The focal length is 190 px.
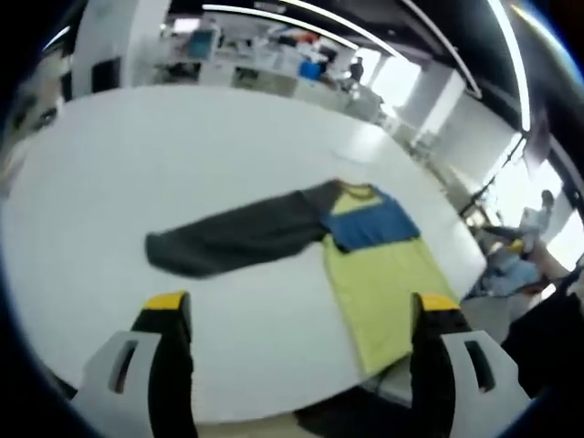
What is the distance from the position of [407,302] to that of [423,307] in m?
0.318

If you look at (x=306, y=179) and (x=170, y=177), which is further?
(x=306, y=179)

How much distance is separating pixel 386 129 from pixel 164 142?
2.872 m

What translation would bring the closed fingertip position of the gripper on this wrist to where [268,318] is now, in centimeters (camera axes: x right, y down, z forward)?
(-3.8, 9.0, 10.9)

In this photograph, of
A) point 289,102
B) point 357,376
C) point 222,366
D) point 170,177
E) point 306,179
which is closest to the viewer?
point 222,366

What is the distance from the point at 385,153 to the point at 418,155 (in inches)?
126.78

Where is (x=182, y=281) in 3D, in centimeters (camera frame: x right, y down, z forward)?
(-15.9, 9.3, 22.0)

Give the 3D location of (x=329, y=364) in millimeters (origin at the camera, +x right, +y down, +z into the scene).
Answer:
(43, 211, 209)

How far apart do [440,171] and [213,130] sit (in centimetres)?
494.9

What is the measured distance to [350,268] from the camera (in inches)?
13.26

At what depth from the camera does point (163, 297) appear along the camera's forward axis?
81 mm

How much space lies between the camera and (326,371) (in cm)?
20.0

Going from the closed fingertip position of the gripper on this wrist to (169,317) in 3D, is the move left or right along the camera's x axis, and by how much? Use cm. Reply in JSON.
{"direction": "left", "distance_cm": 5.9}

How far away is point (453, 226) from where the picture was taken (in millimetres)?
663

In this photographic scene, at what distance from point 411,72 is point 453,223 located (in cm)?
521.0

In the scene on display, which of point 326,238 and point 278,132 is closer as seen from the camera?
point 326,238

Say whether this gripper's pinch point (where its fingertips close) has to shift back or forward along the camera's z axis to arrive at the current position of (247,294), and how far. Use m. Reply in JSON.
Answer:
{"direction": "forward", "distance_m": 0.122}

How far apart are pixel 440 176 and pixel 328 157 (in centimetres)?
463.2

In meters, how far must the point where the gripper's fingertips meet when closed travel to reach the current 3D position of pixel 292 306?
0.156

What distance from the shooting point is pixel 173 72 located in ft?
8.449

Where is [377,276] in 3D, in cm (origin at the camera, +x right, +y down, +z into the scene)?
(15.4, 12.2, 34.6)

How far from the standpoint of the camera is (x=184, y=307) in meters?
0.083

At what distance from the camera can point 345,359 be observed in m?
0.218

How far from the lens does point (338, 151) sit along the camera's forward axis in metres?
0.665

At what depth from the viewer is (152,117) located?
44.2 centimetres

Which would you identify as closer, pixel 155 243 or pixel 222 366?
pixel 222 366

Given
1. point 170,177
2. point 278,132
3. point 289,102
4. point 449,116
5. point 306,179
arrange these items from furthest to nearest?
1. point 449,116
2. point 289,102
3. point 278,132
4. point 306,179
5. point 170,177
